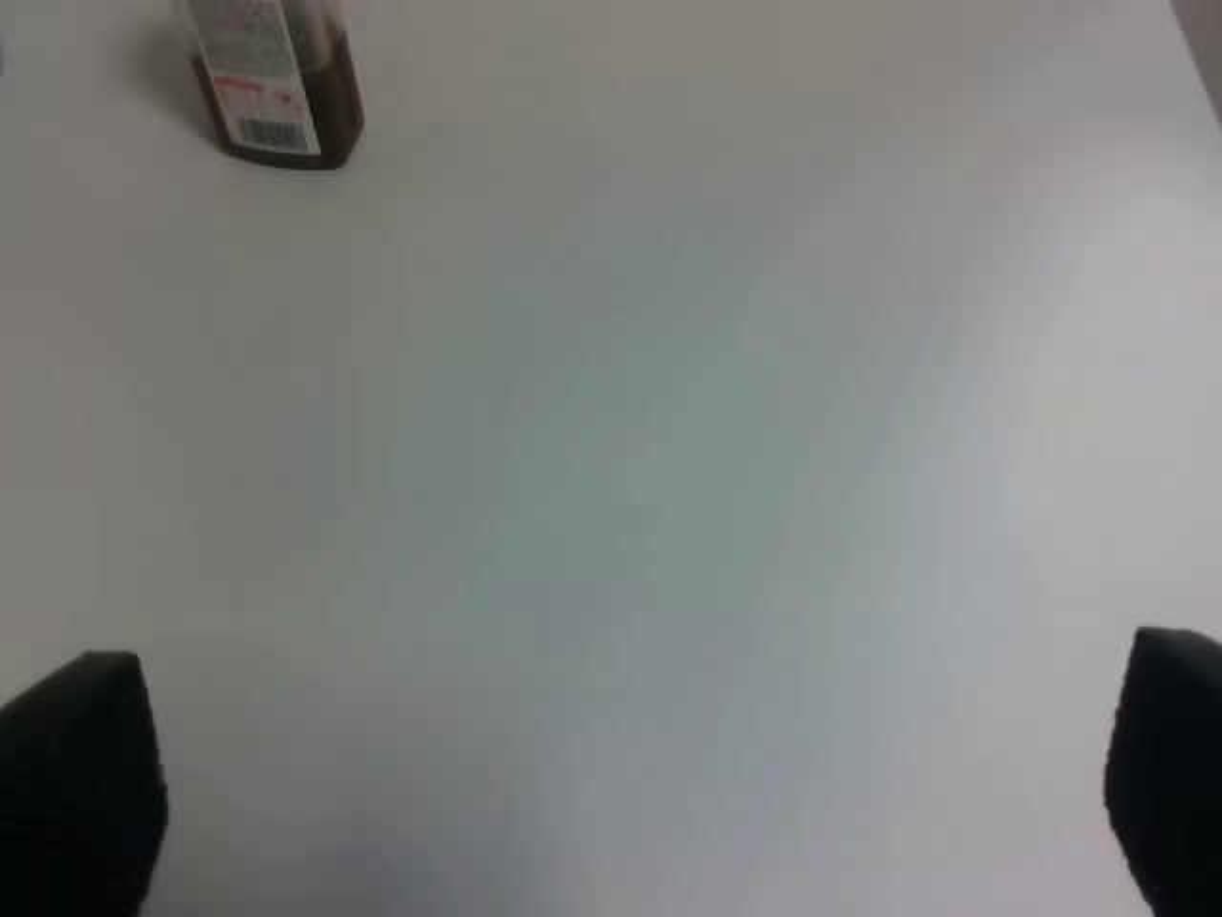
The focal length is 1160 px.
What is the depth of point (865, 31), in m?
0.584
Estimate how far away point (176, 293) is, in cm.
45.3
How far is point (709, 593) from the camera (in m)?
0.379
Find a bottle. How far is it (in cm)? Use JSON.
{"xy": [270, 58], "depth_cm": 45.5}
